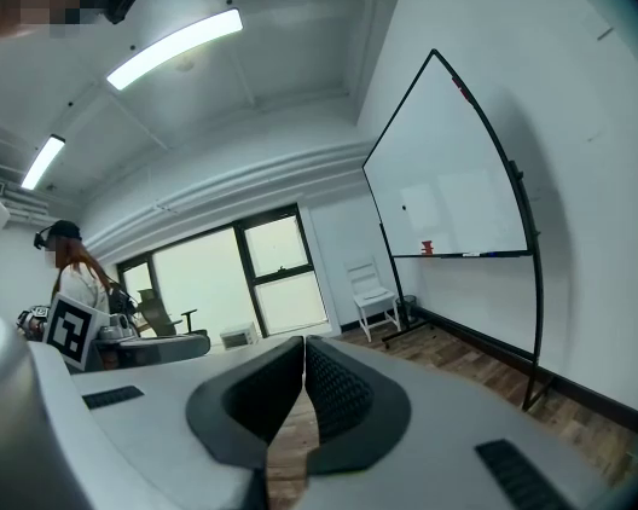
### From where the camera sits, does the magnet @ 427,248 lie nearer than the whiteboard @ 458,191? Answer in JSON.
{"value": false}

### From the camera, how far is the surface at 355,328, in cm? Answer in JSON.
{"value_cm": 223.2}

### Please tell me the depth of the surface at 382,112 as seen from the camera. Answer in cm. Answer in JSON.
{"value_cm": 150.8}

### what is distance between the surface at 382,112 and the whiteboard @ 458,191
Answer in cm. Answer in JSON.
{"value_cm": 136.4}

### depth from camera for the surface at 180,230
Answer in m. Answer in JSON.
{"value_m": 2.170}

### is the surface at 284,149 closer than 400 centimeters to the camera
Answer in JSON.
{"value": true}

